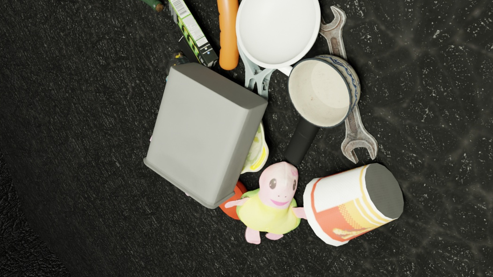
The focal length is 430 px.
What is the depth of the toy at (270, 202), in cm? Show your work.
Edge pixels: (226, 208), (292, 164)
Real size across the view ≈ 17.0 cm
Size in pixels = √((292 - 226)² + (208 - 164)²) = 79 px
Distance from the camera = focal length × real size / size in pixels = 430 × 17.0 / 79 = 92.5 cm
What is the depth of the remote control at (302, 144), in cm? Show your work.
Edge pixels: (309, 122), (290, 163)
Real size across the view ≈ 8.6 cm
Size in pixels = √((309 - 290)² + (163 - 122)²) = 45 px
Distance from the camera = focal length × real size / size in pixels = 430 × 8.6 / 45 = 82.2 cm
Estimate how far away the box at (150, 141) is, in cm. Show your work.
Edge pixels: (150, 137), (187, 196)
Real size across the view ≈ 19.0 cm
Size in pixels = √((187 - 150)² + (196 - 137)²) = 70 px
Distance from the camera = focal length × real size / size in pixels = 430 × 19.0 / 70 = 116.7 cm
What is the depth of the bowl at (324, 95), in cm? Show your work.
Edge pixels: (324, 54), (324, 127)
Real size across the view ≈ 11.6 cm
Size in pixels = 127 - 54 = 73 px
Distance from the camera = focal length × real size / size in pixels = 430 × 11.6 / 73 = 68.3 cm
